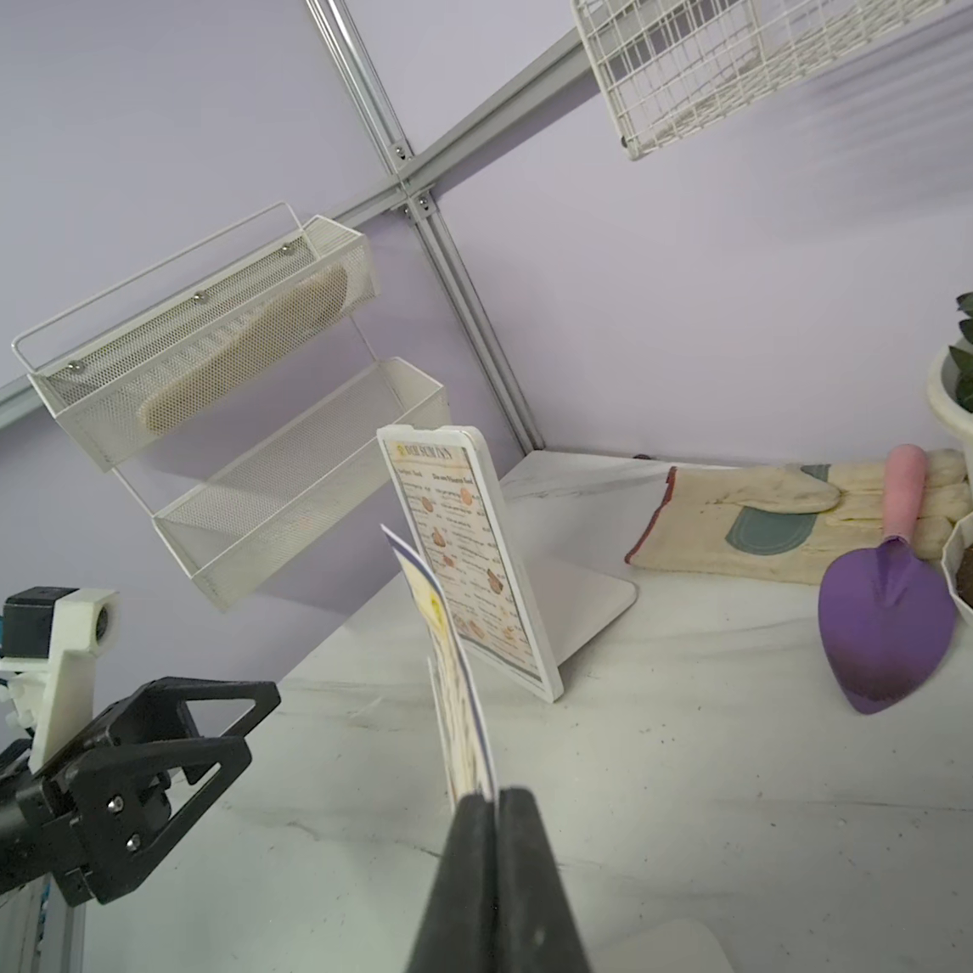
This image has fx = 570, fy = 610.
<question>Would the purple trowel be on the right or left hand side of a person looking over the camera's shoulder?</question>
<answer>right</answer>
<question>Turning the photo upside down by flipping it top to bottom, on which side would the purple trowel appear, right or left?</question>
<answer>right</answer>
